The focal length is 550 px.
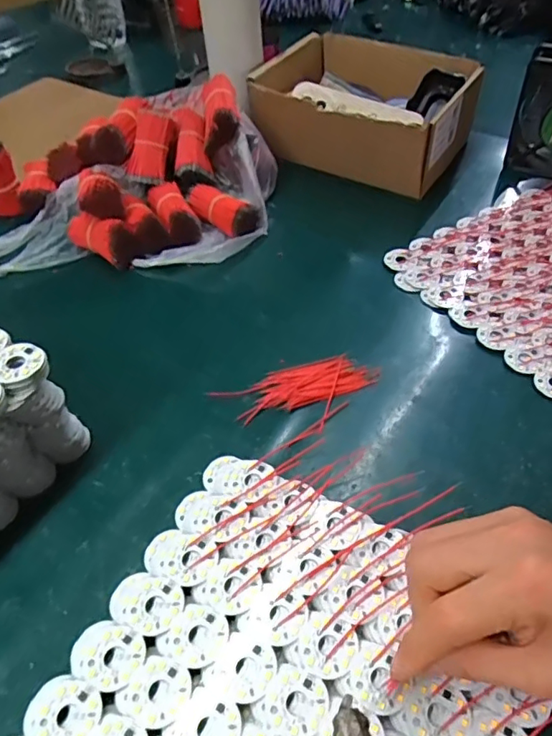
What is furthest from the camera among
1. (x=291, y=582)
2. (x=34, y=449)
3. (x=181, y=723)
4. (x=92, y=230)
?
(x=92, y=230)

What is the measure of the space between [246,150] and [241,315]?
19.0 cm

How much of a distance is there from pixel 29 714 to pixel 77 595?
61mm

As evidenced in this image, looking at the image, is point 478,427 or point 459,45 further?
point 459,45

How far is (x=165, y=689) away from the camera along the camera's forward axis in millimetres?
276

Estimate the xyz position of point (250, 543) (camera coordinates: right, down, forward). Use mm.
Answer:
(-15, 104, 325)

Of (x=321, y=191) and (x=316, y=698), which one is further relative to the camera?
(x=321, y=191)

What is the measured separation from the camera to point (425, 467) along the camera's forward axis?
36.2 centimetres

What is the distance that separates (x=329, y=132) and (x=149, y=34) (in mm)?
504

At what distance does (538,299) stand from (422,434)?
0.580 feet

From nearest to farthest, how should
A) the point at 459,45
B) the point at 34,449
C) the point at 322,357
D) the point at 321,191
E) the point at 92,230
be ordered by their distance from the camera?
1. the point at 34,449
2. the point at 322,357
3. the point at 92,230
4. the point at 321,191
5. the point at 459,45

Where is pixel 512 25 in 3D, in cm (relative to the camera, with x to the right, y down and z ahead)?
(39.2, -56.5, 88.6)

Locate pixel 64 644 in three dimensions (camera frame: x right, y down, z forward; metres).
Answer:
(-0.114, 0.150, 0.304)

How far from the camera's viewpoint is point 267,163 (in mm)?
590

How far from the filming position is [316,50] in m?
0.668

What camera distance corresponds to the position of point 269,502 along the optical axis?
1.124 ft

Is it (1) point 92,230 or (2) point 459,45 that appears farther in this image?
(2) point 459,45

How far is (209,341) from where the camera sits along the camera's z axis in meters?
0.461

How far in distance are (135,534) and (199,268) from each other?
266mm

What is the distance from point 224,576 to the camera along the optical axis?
31.3 cm

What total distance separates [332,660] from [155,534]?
13.3 cm

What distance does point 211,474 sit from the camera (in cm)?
37.3

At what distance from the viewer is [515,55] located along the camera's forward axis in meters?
0.841
